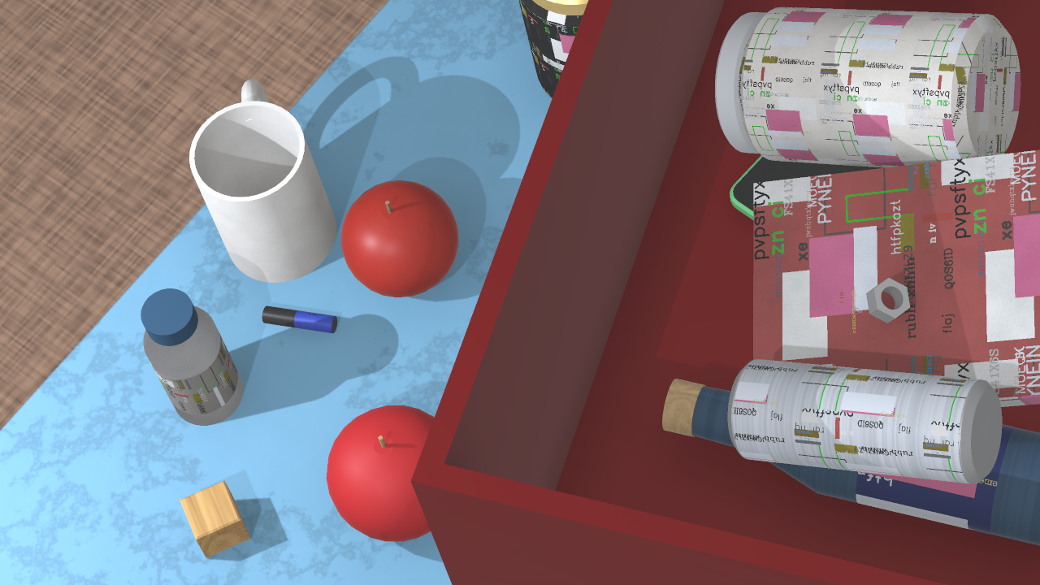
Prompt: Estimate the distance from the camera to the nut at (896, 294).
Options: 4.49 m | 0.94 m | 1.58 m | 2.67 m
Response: 1.58 m

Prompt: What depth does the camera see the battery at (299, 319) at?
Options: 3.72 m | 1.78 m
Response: 1.78 m

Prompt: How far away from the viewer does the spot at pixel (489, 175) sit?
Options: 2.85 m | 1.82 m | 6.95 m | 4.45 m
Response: 1.82 m

